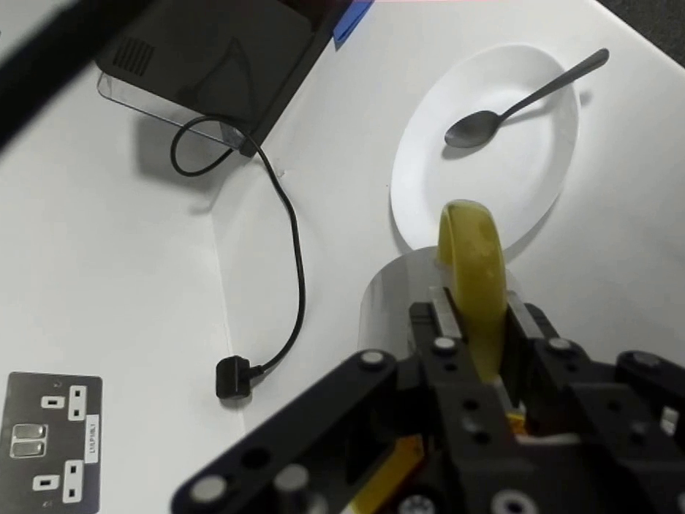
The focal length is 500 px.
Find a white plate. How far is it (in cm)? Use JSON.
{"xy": [506, 176], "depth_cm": 39.9}
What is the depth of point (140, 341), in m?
0.611
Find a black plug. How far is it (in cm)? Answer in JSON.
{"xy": [233, 368], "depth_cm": 59.6}
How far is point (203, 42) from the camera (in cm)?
61.4
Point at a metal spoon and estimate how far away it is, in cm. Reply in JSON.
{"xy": [474, 129], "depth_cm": 42.2}
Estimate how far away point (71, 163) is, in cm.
72.9
